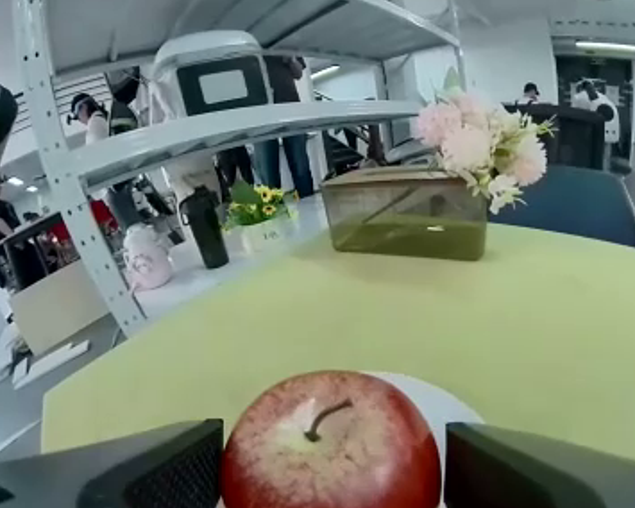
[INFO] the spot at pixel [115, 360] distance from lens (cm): 25.4
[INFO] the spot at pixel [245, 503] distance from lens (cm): 5.3
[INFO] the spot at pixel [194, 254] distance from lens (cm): 89.0
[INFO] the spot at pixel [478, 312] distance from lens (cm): 21.6
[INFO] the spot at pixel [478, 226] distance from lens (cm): 27.8
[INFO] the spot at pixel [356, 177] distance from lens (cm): 36.6
